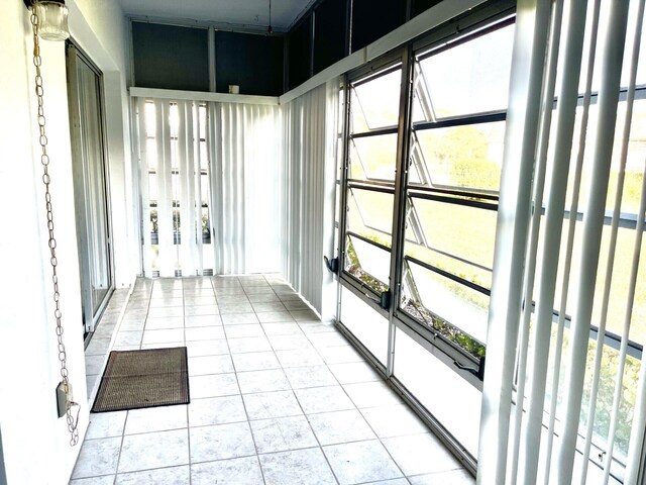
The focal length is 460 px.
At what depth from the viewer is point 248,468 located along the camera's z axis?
2.28 metres

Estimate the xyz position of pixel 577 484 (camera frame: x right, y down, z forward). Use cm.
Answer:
(84, 80, 152)

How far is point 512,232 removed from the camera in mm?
1767

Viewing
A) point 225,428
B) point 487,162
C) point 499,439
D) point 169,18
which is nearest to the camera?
point 499,439

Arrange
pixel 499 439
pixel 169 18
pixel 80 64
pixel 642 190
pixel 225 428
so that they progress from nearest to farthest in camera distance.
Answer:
1. pixel 642 190
2. pixel 499 439
3. pixel 225 428
4. pixel 80 64
5. pixel 169 18

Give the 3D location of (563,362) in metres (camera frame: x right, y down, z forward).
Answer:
(0.81, 0.40, 1.56)

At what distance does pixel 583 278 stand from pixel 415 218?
57.3 inches

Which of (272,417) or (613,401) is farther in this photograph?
(272,417)

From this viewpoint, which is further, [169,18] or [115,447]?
[169,18]

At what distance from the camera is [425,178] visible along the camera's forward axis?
2.74m

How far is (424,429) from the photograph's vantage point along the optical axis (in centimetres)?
268

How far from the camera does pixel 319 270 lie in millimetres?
4391

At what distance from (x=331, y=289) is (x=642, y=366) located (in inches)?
126

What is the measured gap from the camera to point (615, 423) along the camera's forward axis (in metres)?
1.36

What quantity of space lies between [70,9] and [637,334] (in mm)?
2920

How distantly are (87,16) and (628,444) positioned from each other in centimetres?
341

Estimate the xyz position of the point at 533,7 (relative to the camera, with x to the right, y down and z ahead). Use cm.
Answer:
(75, -83, 164)

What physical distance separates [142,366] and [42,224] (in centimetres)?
180

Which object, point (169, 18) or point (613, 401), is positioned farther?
point (169, 18)

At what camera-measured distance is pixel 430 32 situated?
256 cm

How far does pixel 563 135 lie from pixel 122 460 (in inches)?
95.8

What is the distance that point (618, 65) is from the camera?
136 cm

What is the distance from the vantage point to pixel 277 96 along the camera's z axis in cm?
598
